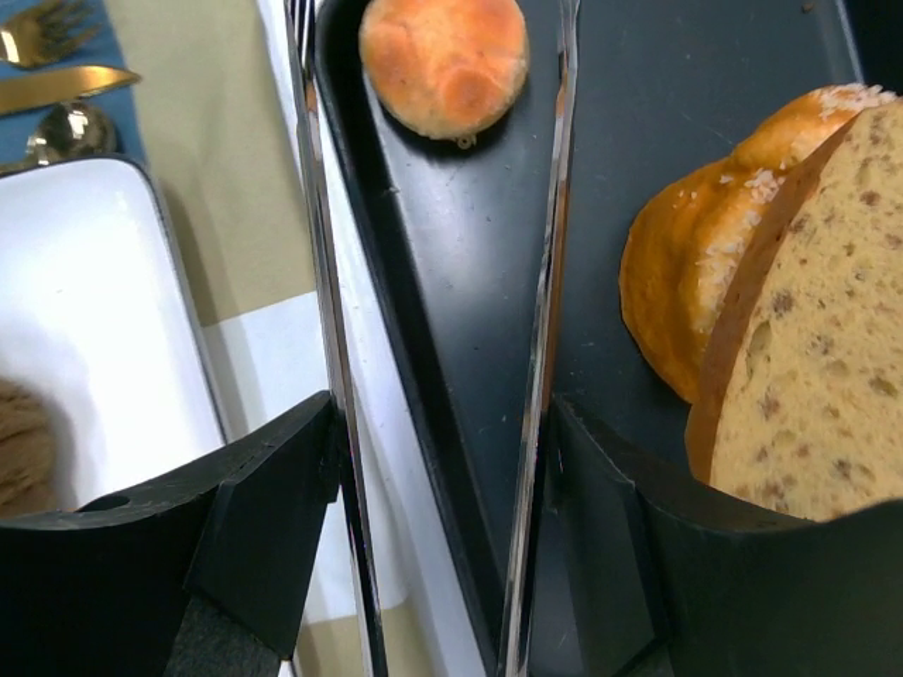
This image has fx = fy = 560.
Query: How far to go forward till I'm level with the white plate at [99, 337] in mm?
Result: 66 mm.
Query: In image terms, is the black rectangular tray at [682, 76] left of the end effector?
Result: No.
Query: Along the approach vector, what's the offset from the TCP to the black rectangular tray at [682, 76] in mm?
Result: 159 mm.
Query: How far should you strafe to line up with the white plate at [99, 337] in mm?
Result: Left 149 mm.
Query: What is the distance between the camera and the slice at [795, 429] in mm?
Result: 136 mm.
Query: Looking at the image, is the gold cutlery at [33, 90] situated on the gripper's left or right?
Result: Left.
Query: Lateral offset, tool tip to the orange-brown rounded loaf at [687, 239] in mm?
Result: Right 79 mm.
